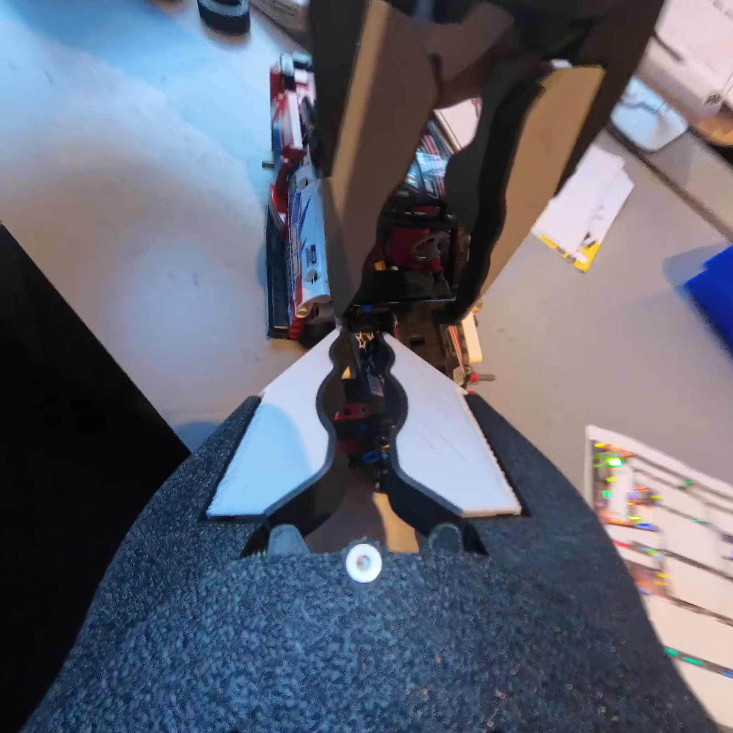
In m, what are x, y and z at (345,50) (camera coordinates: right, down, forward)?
(-0.005, -0.081, 0.079)

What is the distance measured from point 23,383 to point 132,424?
0.318 ft

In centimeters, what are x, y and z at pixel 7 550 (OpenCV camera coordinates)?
(-21.9, 11.2, 18.8)

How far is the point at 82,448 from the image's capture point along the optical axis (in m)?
0.234

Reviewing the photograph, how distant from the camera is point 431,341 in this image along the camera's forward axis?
158 mm

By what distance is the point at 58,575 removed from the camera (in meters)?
0.193

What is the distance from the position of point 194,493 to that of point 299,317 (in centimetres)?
11.3

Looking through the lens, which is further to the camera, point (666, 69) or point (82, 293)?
point (666, 69)

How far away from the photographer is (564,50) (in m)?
0.095

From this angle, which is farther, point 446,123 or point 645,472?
point 446,123

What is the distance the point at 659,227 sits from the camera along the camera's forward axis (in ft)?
1.134

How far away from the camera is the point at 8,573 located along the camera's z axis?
0.602 ft

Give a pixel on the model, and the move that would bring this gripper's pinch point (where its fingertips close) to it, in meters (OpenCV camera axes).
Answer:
[420, 254], offset (0.031, -0.048, 0.018)

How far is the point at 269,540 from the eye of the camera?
6.2cm

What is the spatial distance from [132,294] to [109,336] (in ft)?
0.090

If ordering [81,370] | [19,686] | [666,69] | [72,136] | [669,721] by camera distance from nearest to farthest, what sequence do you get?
[669,721], [19,686], [72,136], [81,370], [666,69]

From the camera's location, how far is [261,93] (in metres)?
0.260

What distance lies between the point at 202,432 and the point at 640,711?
0.171 m
